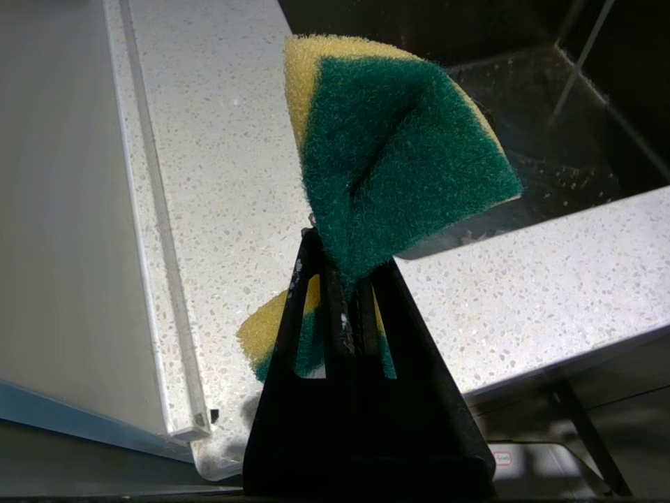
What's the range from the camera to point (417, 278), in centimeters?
33.4
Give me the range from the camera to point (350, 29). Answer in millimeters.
638
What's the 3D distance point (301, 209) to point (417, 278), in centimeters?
10.4
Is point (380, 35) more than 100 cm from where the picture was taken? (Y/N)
N
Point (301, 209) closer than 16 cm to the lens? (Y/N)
N
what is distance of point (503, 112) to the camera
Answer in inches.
28.4
